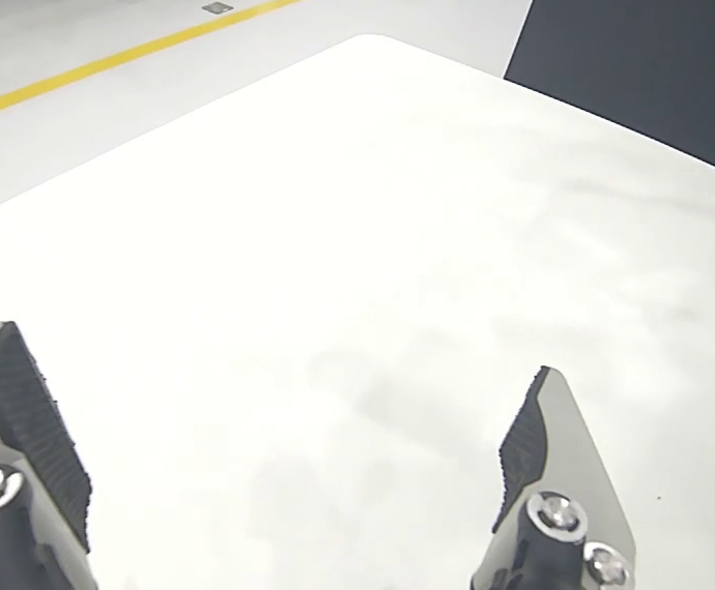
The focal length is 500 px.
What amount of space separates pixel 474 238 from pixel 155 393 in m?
0.276

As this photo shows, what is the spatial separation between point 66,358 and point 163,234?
12.9 cm

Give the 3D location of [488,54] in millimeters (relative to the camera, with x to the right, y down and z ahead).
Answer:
(577, -1072, 2419)

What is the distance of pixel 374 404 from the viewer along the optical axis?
0.991 feet

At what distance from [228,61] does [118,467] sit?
2.111 m

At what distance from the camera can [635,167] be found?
537 mm

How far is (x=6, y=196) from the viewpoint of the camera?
1322mm

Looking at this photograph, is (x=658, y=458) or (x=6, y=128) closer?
(x=658, y=458)

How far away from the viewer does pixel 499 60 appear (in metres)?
2.386

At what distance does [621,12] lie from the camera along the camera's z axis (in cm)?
100.1

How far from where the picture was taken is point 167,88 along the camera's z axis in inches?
72.16

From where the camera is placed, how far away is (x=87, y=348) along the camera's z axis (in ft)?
0.966

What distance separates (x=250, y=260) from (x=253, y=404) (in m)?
0.125

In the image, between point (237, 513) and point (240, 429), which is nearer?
point (237, 513)

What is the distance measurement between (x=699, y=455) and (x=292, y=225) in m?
0.312

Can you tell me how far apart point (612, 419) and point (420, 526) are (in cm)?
14.7

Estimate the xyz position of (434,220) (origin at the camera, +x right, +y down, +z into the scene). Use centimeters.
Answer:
(6.3, -6.0, 43.4)

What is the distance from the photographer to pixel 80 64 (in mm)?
1879

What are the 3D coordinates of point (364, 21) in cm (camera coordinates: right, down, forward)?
(2.6, -129.9, 249.9)

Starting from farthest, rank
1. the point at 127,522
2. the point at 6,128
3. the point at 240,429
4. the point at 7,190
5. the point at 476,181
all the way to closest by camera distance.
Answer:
the point at 6,128, the point at 7,190, the point at 476,181, the point at 240,429, the point at 127,522

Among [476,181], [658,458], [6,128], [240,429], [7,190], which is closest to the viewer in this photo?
[240,429]

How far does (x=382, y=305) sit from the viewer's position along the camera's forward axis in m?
0.359

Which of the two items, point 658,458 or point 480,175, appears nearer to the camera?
point 658,458
